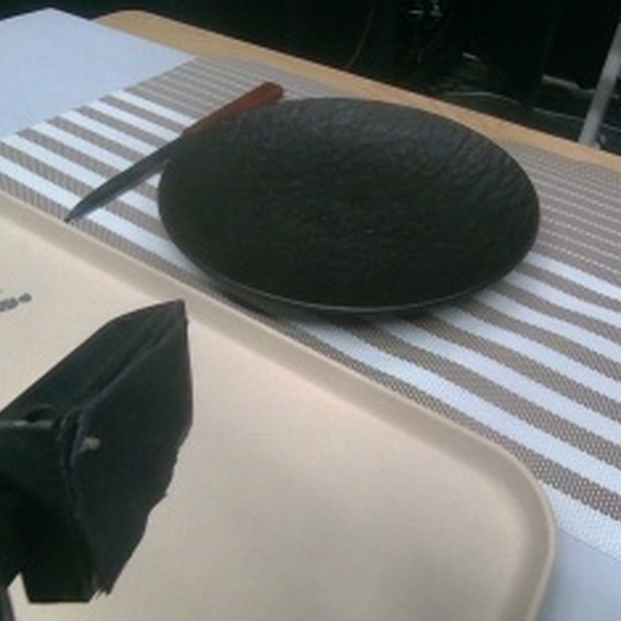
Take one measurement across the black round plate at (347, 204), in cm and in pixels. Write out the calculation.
True size ≈ 20.1 cm
Opposite edges: (159, 191), (536, 220)
Size in pixels = √((536 - 159)² + (220 - 191)²) = 378 px
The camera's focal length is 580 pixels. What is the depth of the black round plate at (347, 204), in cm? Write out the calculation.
Depth = focal length · true size / size in pixels = 580 · 20.1 / 378 = 30.8 cm
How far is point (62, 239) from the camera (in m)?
0.292
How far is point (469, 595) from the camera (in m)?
0.185
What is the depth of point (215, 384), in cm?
23.9
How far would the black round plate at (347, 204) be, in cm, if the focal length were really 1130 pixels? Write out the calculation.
Depth = focal length · true size / size in pixels = 1130 · 20.1 / 378 = 60.1 cm
